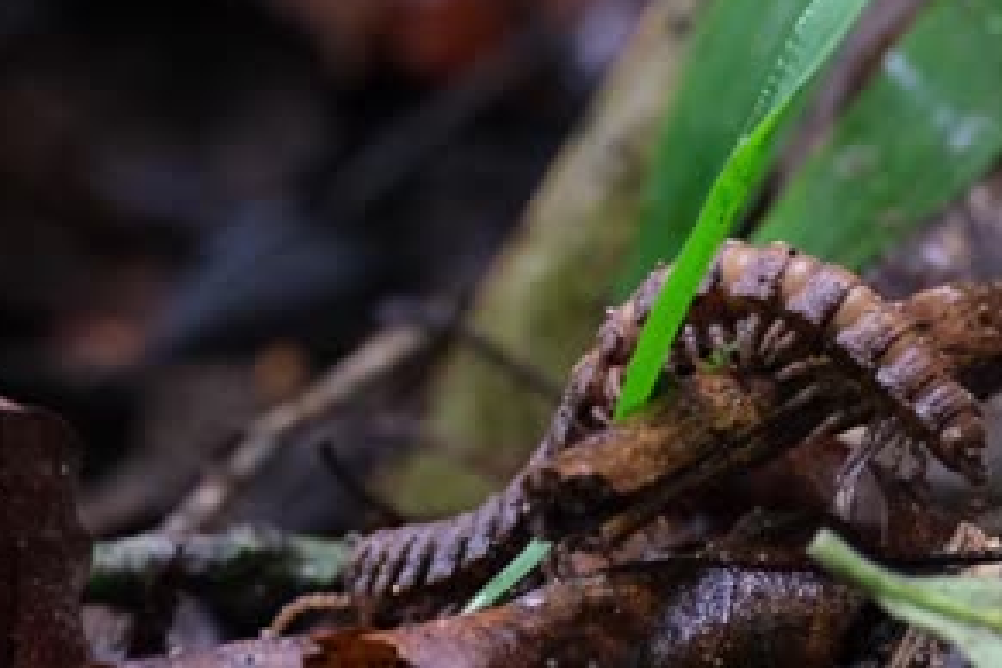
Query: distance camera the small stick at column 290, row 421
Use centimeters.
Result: Roughly 39.0 cm from the viewpoint.
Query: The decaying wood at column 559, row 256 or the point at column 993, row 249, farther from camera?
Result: I'd go with the decaying wood at column 559, row 256.
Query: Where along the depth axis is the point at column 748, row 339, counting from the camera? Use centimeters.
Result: Approximately 25.4 cm.
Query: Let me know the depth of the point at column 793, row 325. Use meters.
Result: About 0.249 m.
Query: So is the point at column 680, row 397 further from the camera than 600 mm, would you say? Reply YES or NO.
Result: NO
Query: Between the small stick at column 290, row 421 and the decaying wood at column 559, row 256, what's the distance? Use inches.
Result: It comes to 1.9 in.
